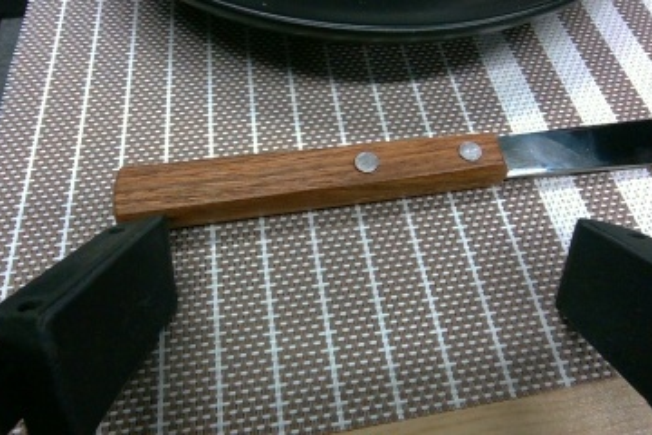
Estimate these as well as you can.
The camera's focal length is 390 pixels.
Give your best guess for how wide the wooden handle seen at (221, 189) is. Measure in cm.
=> ~1.4 centimetres.
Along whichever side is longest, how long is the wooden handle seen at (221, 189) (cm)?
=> ~9.9 centimetres.
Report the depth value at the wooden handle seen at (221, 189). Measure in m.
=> ~0.096 metres.
